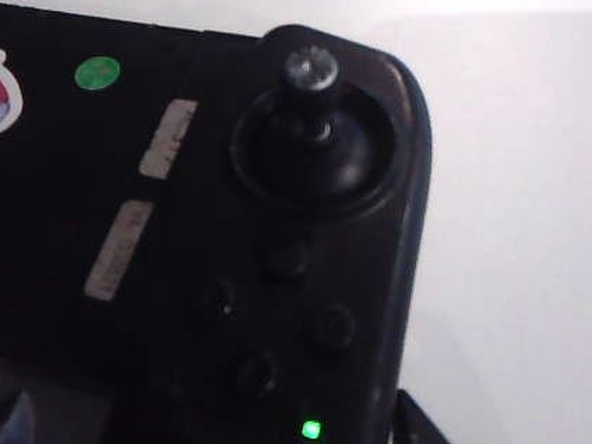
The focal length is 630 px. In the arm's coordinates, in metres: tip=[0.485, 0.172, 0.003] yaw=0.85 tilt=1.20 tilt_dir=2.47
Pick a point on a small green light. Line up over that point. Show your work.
Small green light: pixel (309, 429)
Spot straight below the gripper: (208, 397)
Offset right in the image ≈ 0.015 m
Offset up in the image ≈ -0.007 m
Image right, in the arm's axes = (cos(yaw), sin(yaw)) = (cos(0.85), sin(0.85)) = (0.660, 0.751)
Image up, in the arm's axes = (-sin(yaw), cos(yaw)) = (-0.751, 0.660)
Move = offset right × image right + offset up × image up = 0.015 × (0.660, 0.751) + (-0.007) × (-0.751, 0.660) = (0.015, 0.007) m
Target = tip + move = (0.485, 0.172) + (0.015, 0.007) = (0.500, 0.179) m
Distance to move = √(0.015² + 0.007²) = 0.017 m
Already lined up (within 0.02 m)? 0.017 < 0.02, so yes
